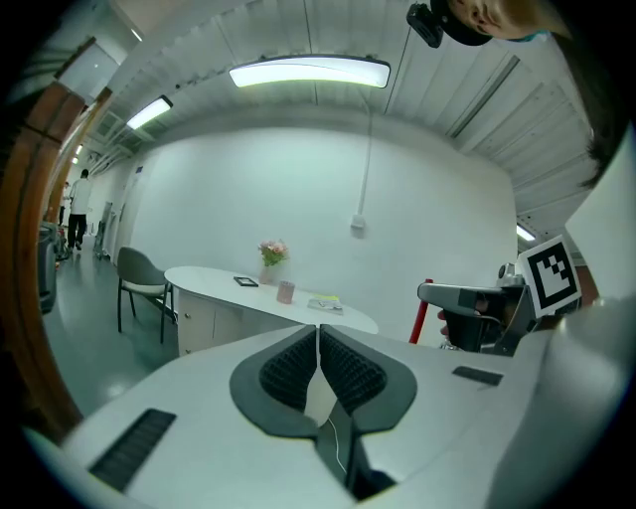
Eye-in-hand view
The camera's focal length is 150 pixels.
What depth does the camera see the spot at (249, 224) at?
approx. 48.2 inches

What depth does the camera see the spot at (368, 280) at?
approx. 43.6 inches

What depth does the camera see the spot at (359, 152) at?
approx. 46.4 inches

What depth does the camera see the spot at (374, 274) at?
approx. 43.6 inches

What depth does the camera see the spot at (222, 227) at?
approx. 49.5 inches

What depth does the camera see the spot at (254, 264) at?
approx. 47.0 inches

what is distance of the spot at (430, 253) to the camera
approx. 42.4 inches

